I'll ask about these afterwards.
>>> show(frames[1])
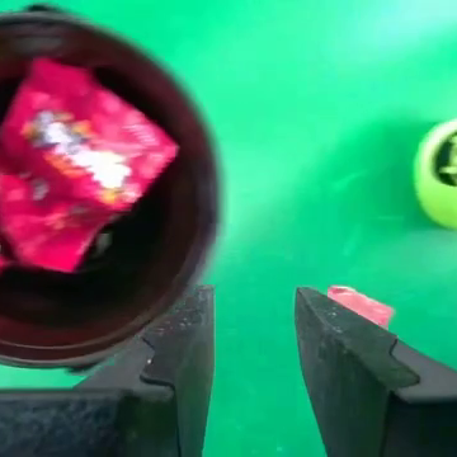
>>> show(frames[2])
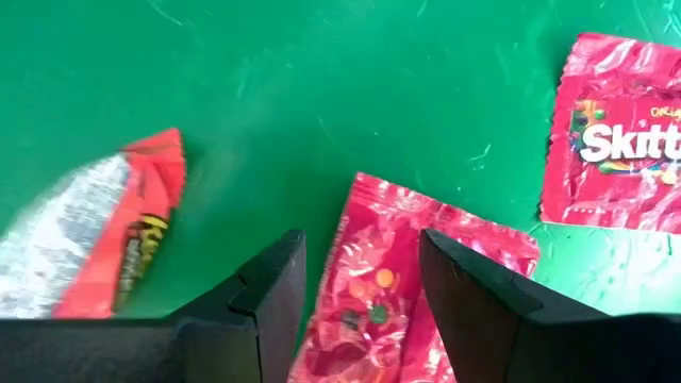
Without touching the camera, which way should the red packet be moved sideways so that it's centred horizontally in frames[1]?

right

